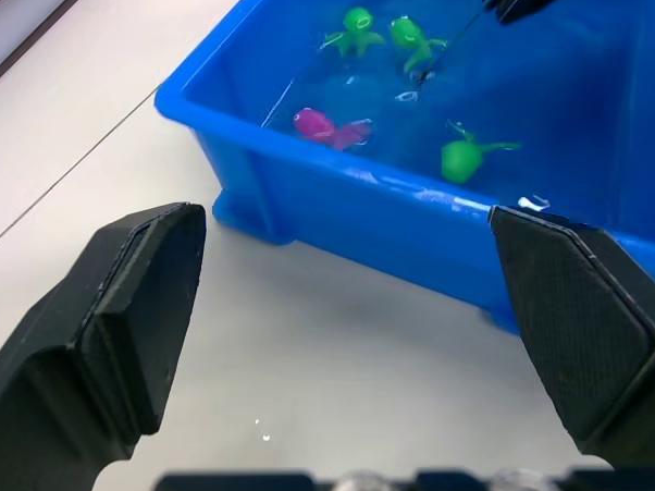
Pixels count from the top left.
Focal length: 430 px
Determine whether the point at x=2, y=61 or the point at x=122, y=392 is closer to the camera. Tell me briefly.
The point at x=122, y=392.
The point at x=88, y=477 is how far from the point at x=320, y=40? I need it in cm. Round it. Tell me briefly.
That's roughly 24 cm.
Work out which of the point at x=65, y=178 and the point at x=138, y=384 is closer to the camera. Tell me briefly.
That would be the point at x=138, y=384.
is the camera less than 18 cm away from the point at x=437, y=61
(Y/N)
N
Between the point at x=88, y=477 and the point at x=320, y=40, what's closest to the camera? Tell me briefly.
That would be the point at x=88, y=477.
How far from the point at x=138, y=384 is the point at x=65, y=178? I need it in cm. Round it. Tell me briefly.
My estimate is 26 cm.
